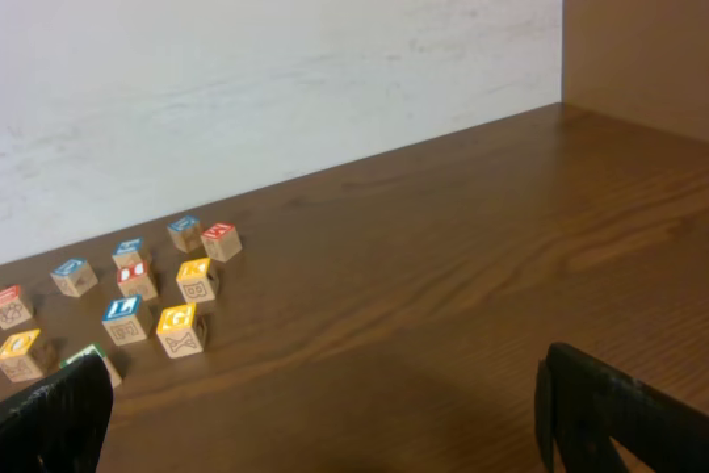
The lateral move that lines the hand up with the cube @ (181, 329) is 109 mm left.
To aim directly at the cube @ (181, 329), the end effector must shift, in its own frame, down.
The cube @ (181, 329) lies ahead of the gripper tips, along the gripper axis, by 207 mm.
